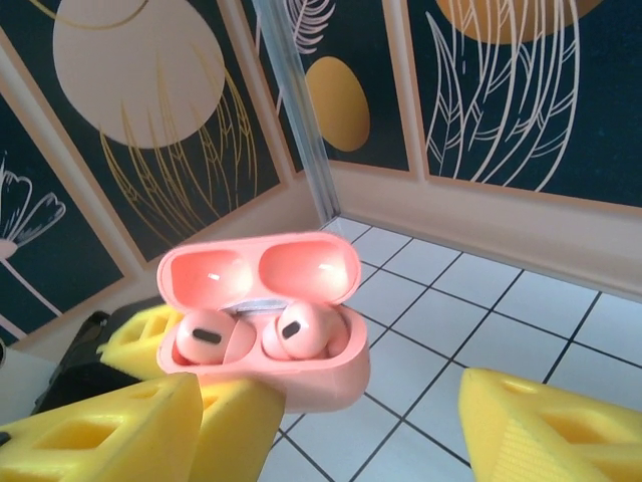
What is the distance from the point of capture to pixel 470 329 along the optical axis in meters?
0.523

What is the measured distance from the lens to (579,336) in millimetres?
472

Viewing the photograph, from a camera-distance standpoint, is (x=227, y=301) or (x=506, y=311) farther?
(x=506, y=311)

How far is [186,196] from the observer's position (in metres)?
0.708

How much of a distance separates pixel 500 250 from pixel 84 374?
2.048ft

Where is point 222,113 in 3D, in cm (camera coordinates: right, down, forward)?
(-17.8, -23.7, 71.4)

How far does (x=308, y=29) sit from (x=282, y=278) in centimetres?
69.5

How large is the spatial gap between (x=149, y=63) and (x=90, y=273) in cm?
34.6

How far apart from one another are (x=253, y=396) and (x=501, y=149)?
1.811 feet

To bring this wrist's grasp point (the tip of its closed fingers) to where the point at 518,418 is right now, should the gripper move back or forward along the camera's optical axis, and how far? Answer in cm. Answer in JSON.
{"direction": "back", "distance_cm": 2.6}

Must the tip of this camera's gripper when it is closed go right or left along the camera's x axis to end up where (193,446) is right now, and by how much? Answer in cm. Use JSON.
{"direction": "left", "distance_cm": 3.1}

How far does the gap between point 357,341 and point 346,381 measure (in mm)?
11

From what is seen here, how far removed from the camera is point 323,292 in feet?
0.371

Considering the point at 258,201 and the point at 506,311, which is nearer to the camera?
the point at 506,311

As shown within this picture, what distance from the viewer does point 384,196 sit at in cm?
78.4

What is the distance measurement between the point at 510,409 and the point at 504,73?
0.527 m

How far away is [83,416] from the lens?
70mm

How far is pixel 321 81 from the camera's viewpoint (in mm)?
741

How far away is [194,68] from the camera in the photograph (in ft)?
2.172

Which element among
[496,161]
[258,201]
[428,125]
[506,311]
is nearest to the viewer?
[506,311]

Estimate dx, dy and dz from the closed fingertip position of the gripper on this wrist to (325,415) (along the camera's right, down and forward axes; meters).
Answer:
(0.004, 0.171, 0.384)

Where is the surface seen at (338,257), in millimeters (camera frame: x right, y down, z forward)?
(5, 3, 112)

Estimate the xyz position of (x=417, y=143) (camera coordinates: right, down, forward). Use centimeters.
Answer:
(16.1, -16.9, 65.4)

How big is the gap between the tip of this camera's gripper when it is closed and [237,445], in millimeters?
30

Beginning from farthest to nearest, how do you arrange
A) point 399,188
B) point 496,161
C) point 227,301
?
point 399,188, point 496,161, point 227,301

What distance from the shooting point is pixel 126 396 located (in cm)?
7.7

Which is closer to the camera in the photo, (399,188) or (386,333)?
(386,333)
